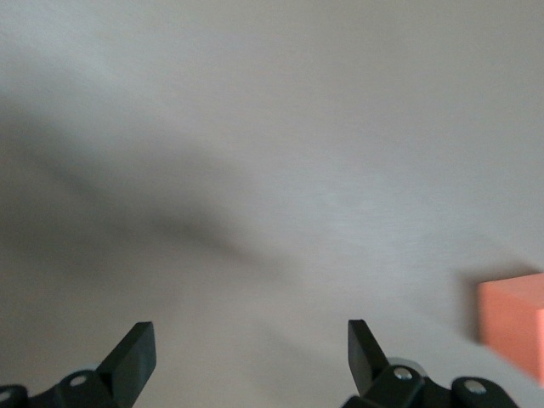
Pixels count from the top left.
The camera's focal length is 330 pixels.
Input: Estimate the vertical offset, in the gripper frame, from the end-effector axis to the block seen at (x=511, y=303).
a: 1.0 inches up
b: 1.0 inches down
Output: b
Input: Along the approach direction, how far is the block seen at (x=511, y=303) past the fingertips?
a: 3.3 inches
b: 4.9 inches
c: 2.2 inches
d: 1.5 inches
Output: a
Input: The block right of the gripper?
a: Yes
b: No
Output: a
